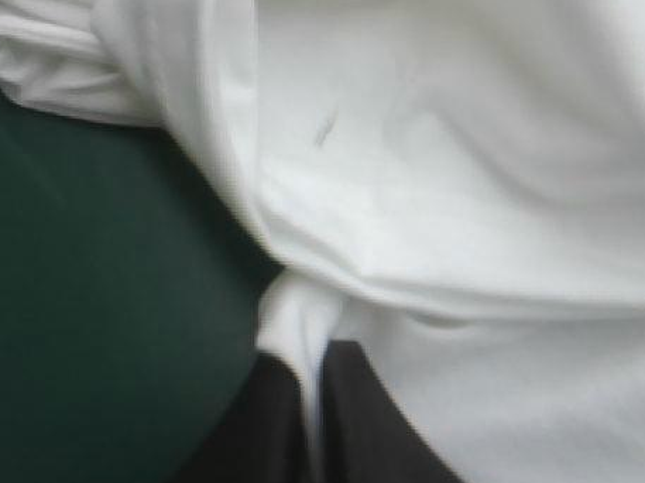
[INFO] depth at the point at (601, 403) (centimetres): 12.5
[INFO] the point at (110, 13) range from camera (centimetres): 12.7
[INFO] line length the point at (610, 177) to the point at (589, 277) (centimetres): 1.9
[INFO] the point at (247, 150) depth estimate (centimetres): 12.6
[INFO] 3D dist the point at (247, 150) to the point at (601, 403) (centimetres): 7.7
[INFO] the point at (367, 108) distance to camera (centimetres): 13.8
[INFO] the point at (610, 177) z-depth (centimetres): 13.0
